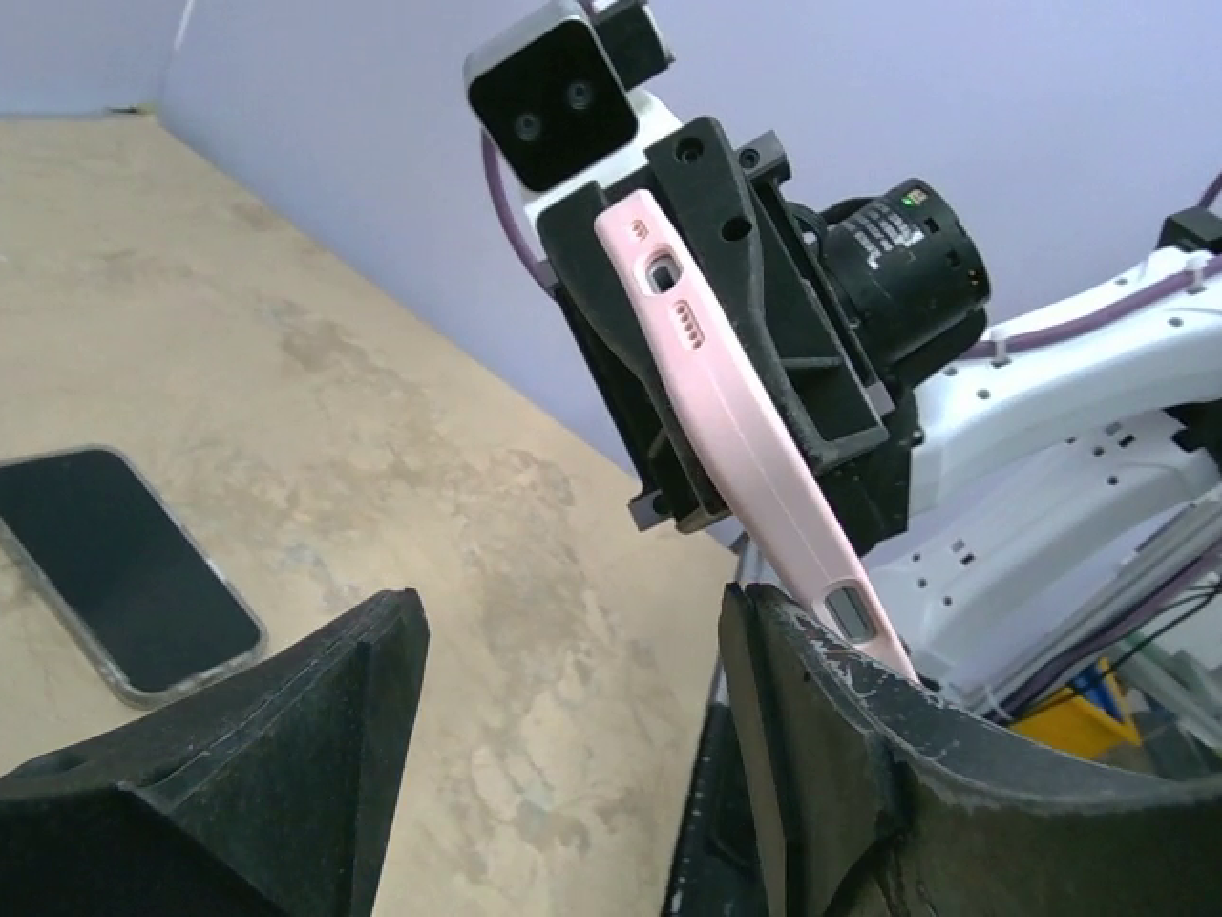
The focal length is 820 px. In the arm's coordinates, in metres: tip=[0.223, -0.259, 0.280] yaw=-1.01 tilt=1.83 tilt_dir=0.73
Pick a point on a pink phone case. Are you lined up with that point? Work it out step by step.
Pink phone case: pixel (730, 419)
Where the gripper would land if it went straight down: below the image
Error right in the image: about -0.007 m
Error up in the image: about -0.021 m, ignoring height (the point only appears above the landing spot because of the viewpoint)
Image right, in the arm's axes = (cos(yaw), sin(yaw)) = (cos(-1.01), sin(-1.01)) = (0.532, -0.847)
Image up, in the arm's axes = (-sin(yaw), cos(yaw)) = (0.847, 0.532)
Move = error right * image right + error up * image up = -0.007 * (0.532, -0.847) + (-0.021) * (0.847, 0.532) = (-0.022, -0.005) m
Goal = tip + move = (0.223, -0.259) + (-0.022, -0.005) = (0.201, -0.264) m
Distance to move = sqrt((-0.022)^2 + (-0.005)^2) = 0.023 m
Lined up (within 0.02 m)? 0.023 >= 0.02, so no
